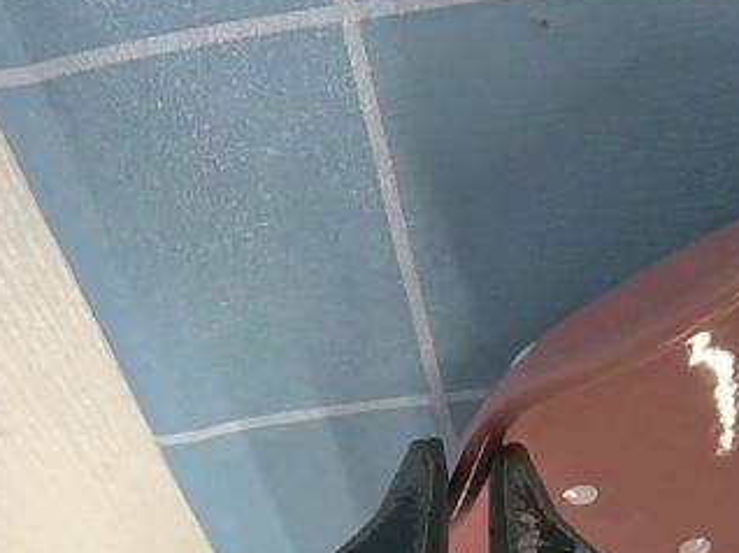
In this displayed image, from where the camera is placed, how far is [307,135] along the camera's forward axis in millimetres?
164

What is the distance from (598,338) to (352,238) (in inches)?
2.08

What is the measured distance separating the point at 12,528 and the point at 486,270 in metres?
0.14

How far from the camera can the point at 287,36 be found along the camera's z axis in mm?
155

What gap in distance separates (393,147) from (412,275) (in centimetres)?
2.7

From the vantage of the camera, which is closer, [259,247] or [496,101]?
[496,101]

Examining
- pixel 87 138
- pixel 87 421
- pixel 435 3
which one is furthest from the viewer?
pixel 87 421

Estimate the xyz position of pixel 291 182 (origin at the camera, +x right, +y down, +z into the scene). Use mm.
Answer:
(-14, -17, 170)

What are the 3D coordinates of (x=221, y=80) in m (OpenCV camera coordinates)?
(-0.025, -0.033, 0.161)

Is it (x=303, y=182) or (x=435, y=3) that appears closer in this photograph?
(x=435, y=3)

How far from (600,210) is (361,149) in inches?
1.76

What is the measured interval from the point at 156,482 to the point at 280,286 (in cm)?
6.7

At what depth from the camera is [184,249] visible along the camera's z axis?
0.18 meters

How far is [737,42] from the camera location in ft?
0.47

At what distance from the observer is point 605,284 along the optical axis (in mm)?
172

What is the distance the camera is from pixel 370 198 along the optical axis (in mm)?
169

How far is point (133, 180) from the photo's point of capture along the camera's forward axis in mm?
173

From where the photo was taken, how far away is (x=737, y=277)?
134 mm

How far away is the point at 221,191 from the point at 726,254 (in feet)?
0.30

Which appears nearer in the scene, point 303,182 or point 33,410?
point 303,182

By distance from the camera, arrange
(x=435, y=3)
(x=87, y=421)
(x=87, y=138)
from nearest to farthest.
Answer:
(x=435, y=3), (x=87, y=138), (x=87, y=421)

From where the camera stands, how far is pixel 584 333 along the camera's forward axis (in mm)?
148

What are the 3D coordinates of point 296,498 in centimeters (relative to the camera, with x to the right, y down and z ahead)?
(-1.7, 5.2, 21.4)
